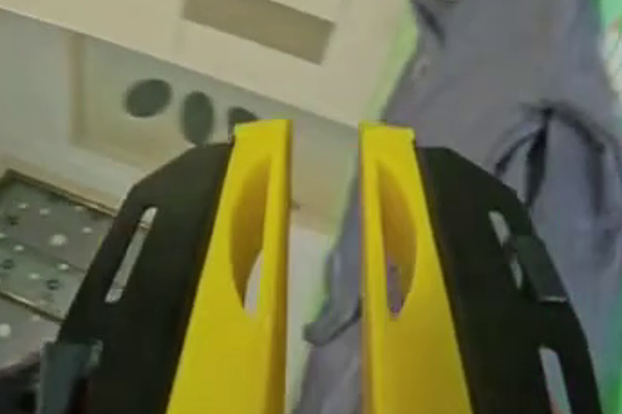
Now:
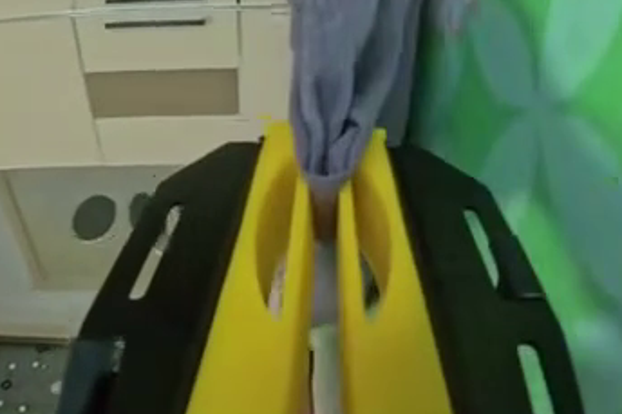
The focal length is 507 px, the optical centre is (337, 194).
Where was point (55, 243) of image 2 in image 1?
[103, 108]
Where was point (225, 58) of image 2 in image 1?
[325, 9]
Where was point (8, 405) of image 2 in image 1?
[6, 240]
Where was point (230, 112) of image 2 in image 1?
[313, 62]
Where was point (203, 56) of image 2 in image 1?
[305, 0]
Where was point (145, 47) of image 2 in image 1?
out of view
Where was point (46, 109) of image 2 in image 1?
out of view
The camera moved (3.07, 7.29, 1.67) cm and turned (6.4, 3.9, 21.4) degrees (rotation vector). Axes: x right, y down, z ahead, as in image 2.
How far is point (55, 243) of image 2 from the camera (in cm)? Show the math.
Same point in image 1: (103, 108)
Lens distortion: too large to triangulate
Depth ≈ 233.5 cm
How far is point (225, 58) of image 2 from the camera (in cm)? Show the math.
Same point in image 1: (325, 9)
Lens distortion: too large to triangulate
Depth ≈ 125.5 cm
